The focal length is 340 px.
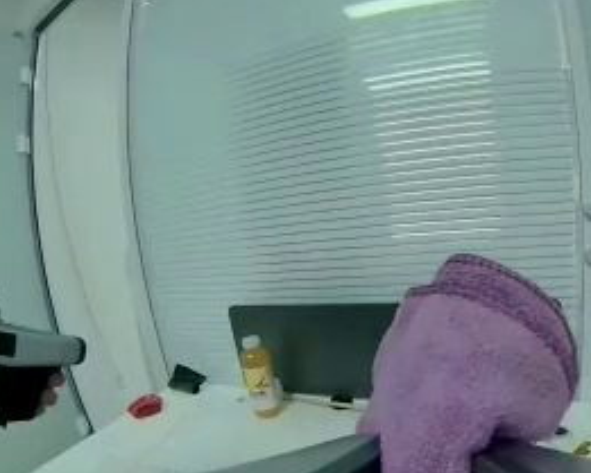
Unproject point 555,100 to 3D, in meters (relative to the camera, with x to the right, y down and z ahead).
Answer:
(0.472, -0.285, 0.514)

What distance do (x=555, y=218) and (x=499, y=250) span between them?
132 mm

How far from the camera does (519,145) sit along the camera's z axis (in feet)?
1.839

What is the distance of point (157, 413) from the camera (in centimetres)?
90.3

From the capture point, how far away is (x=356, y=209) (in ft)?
2.484

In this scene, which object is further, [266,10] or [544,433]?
[266,10]

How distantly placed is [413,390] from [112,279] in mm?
1593

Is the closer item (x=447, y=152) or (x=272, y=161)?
(x=447, y=152)

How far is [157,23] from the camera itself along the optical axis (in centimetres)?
108.0

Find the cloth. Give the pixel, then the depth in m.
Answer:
[463, 381], 0.078 m

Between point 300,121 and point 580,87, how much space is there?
0.609m

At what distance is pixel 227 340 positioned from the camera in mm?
999

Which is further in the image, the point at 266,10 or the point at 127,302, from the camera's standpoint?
the point at 127,302

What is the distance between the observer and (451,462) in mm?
68

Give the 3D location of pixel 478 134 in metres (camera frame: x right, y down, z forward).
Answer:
(0.346, -0.214, 0.604)

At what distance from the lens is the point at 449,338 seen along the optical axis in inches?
3.40

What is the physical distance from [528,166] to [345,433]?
669 millimetres

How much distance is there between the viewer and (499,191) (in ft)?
1.930
